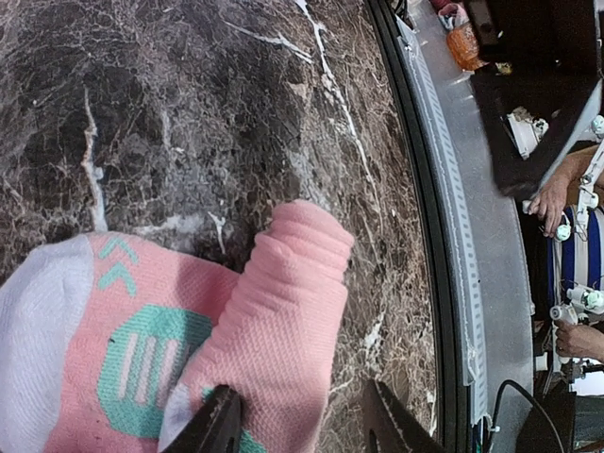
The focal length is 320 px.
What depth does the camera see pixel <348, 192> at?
0.195 m
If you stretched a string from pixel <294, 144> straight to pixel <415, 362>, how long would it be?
0.168 m
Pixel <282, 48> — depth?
0.189 m
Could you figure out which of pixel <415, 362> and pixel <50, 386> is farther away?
Pixel <415, 362>
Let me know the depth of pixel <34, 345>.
0.062 m
